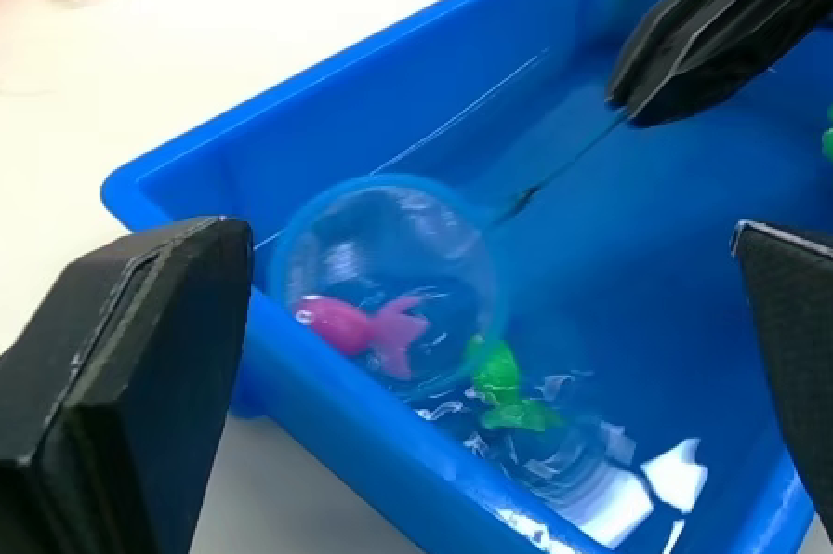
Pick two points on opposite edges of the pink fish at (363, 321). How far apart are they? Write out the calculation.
Physical size ≈ 3.7 cm
Edges: (300, 299), (414, 340)
Apparent size = sqrt((414 - 300)^2 + (340 - 299)^2) = 121 px
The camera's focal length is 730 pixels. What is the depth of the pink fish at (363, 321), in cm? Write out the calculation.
Depth = focal length * physical size / apparent size = 730 * 3.7 / 121 = 22.3 cm
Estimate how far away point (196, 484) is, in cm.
7.5
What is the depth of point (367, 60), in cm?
24.1
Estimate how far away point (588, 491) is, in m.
0.202
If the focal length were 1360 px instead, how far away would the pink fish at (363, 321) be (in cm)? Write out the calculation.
Depth = focal length * physical size / apparent size = 1360 * 3.7 / 121 = 41.6 cm
